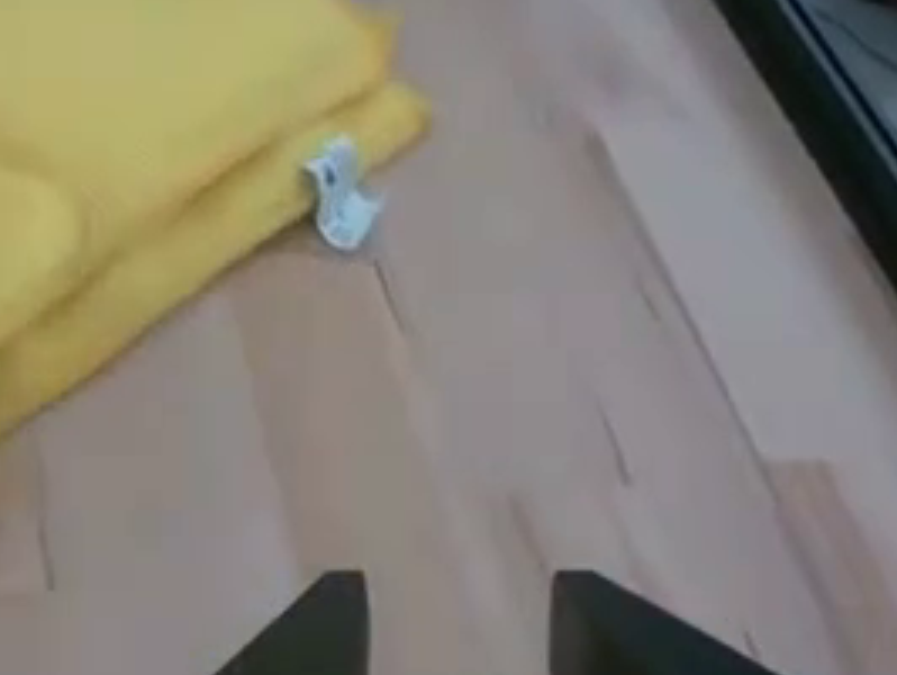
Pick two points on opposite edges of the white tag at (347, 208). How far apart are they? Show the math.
True size: about 2.2 cm
Endpoints: (321, 156), (364, 241)
Size in the image = sqrt((364 - 321)^2 + (241 - 156)^2) = 95 px
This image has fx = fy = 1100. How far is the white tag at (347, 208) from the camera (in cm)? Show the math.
Depth = focal length * true size / size in the image = 1100 * 2.2 / 95 = 25.5 cm
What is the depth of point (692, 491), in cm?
25.5
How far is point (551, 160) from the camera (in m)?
0.31
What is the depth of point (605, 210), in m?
0.30
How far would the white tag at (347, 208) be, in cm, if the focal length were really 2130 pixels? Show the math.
Depth = focal length * true size / size in the image = 2130 * 2.2 / 95 = 49.3 cm
